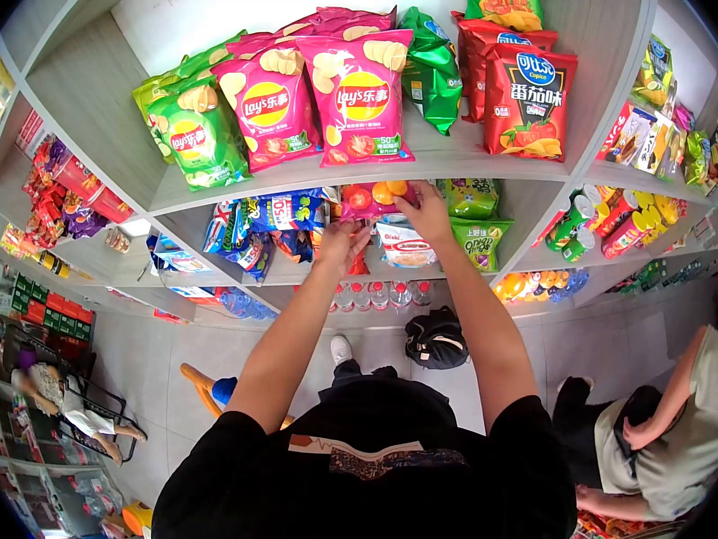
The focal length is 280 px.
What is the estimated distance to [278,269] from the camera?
0.81 meters

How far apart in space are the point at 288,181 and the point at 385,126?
0.16 m

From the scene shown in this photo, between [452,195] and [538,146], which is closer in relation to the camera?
[538,146]

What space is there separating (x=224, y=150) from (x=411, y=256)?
1.601 feet

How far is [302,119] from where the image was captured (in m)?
0.34

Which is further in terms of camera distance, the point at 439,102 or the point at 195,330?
the point at 195,330

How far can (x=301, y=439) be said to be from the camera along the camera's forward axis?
238 mm

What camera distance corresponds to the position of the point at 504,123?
300 mm

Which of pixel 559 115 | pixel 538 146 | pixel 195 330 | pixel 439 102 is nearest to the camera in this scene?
pixel 559 115

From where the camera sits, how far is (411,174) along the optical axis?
1.213 ft

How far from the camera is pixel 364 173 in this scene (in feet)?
1.22

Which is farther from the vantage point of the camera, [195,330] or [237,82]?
[195,330]

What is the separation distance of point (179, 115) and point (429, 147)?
1.214 feet

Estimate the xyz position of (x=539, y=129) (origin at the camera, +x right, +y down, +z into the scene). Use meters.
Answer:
(0.251, -0.191, 0.286)

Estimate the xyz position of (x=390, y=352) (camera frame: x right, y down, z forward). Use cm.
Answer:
(16.6, 43.5, 139.3)

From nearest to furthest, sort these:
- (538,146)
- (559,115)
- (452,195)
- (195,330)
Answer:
(559,115)
(538,146)
(452,195)
(195,330)

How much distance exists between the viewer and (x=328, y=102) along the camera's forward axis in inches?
11.74

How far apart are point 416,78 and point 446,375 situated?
1.28 meters

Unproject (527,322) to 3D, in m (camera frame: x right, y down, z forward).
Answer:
(0.943, 0.302, 1.321)

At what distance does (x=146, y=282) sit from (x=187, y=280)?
21.9 cm

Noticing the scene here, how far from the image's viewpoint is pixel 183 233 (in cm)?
54.3

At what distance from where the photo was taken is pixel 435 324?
42.78 inches

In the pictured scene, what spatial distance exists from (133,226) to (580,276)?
2.20 metres
